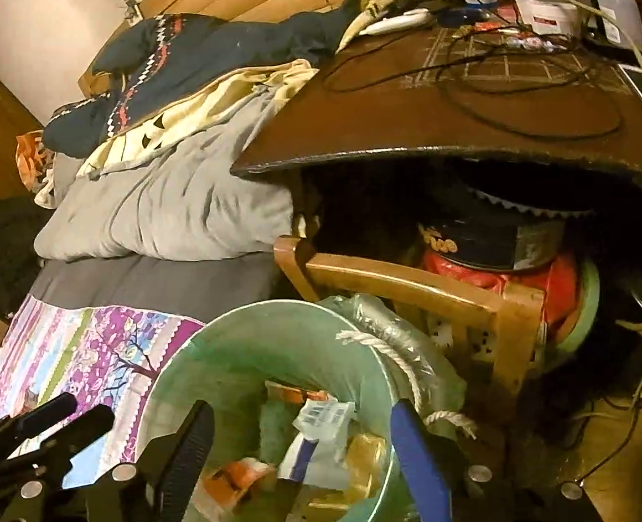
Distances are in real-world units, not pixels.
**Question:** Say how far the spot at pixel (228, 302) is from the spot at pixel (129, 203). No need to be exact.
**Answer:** 14 inches

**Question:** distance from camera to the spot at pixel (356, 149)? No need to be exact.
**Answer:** 12 inches

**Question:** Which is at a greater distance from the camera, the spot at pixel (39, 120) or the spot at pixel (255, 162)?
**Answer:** the spot at pixel (39, 120)

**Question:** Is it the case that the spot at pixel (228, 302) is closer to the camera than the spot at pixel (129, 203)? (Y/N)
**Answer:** Y

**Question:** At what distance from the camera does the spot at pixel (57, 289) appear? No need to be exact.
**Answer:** 34 inches

